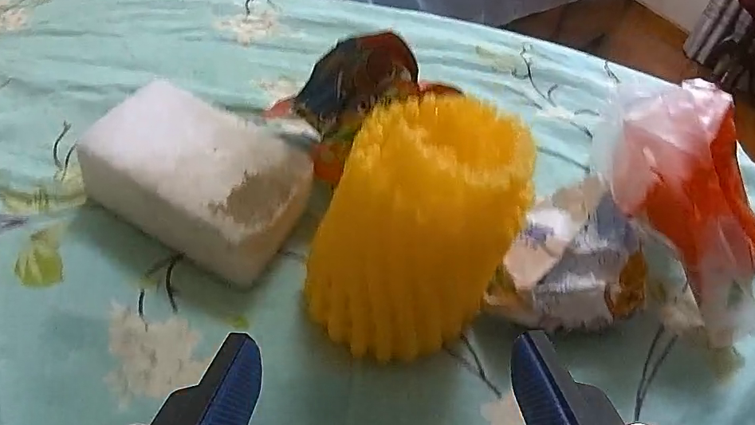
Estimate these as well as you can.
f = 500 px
If the white foam block at pixel (196, 187) and the crumpled printed wrapper at pixel (579, 275) swapped places, which way would the white foam block at pixel (196, 187) have to move across the image, right or left? -> right
Panning which way, right or left, would be sensible if you want the white foam block at pixel (196, 187) centred in the shot? -> left
If a cover slid in from the right edge of the image, would the dark snack wrapper at pixel (359, 84) be hidden before or after the crumpled printed wrapper at pixel (579, 275)? -> after
